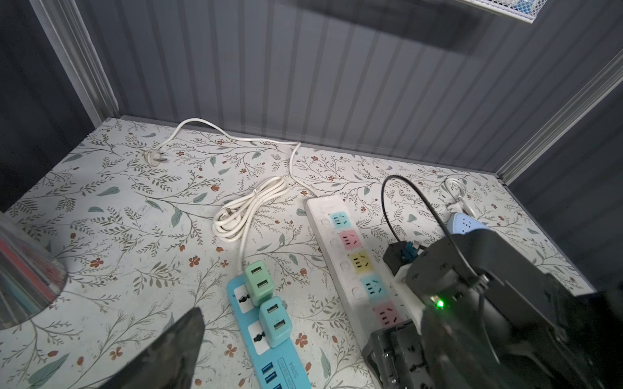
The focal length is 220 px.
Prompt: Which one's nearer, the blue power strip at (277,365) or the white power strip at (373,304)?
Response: the blue power strip

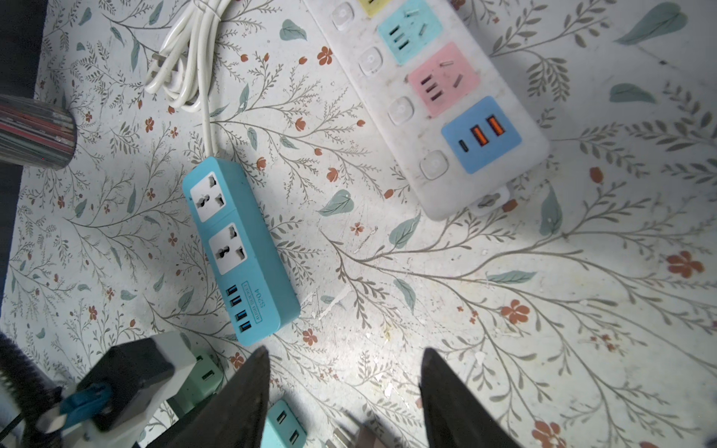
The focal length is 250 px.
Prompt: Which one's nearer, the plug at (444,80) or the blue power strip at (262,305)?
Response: the plug

